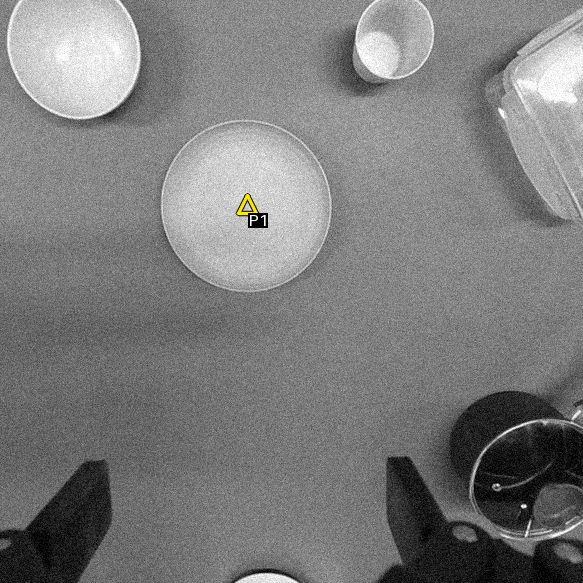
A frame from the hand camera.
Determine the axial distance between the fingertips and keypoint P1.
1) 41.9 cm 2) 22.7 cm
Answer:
1
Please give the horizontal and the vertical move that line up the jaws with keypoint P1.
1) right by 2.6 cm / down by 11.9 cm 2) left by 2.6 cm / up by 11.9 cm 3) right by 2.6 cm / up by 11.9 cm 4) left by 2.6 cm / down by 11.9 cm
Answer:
2
